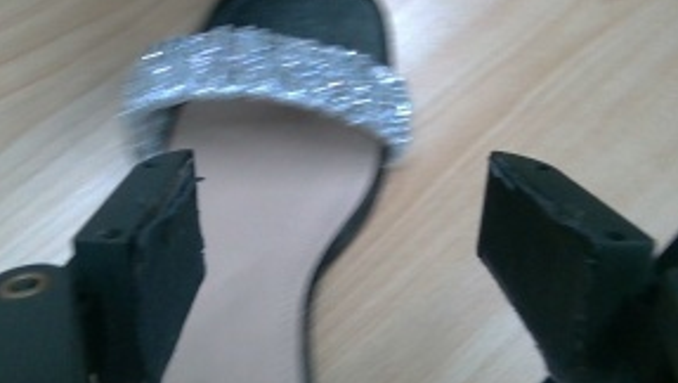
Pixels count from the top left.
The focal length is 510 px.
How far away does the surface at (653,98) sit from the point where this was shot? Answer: 25.2 centimetres.
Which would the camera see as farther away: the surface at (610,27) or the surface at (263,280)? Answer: The surface at (610,27).
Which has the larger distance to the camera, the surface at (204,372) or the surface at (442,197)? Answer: The surface at (442,197).
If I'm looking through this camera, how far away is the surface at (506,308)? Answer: 21.2 centimetres.
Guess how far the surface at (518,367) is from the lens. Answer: 20.7 centimetres.
